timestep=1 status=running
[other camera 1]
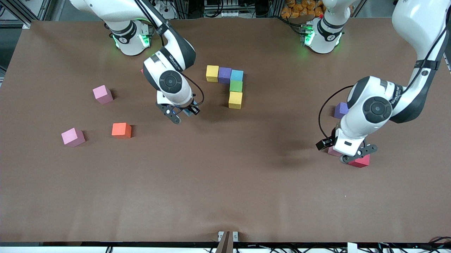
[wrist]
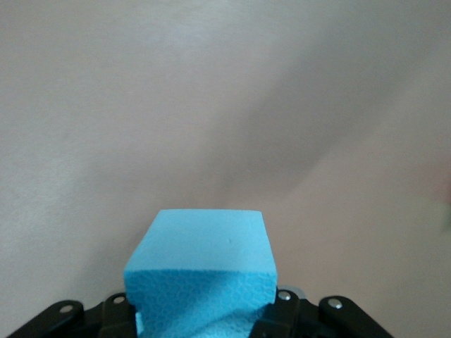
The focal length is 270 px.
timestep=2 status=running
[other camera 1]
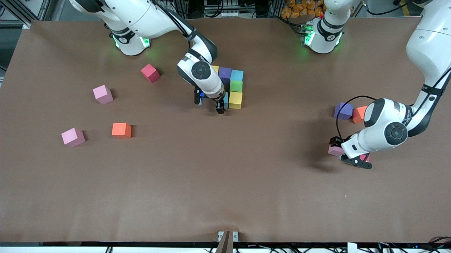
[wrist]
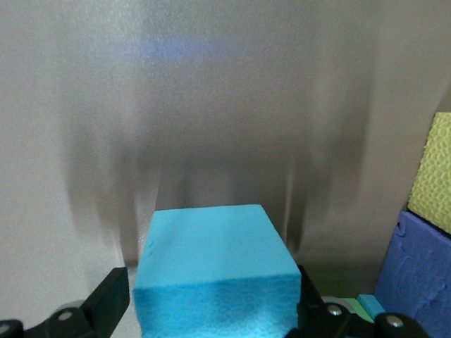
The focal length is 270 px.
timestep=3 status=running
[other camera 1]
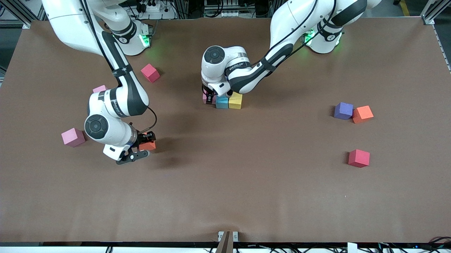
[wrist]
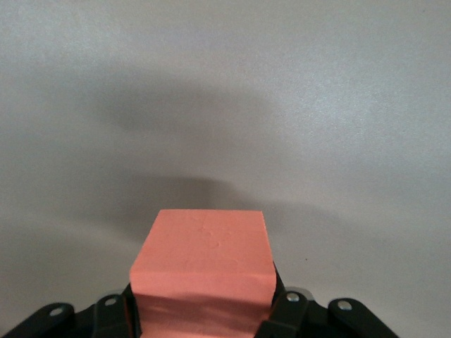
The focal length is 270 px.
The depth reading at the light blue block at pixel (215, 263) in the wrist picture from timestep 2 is 11 cm.
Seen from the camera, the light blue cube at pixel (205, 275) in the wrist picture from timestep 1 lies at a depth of 10 cm.
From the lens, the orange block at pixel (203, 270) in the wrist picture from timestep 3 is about 11 cm away.
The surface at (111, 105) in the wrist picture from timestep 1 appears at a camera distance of 22 cm.
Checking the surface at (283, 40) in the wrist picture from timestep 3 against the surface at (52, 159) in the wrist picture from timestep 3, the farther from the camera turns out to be the surface at (52, 159) in the wrist picture from timestep 3.
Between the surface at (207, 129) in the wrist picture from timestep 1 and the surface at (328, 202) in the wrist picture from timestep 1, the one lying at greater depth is the surface at (328, 202) in the wrist picture from timestep 1.
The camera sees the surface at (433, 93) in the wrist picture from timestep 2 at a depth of 15 cm.
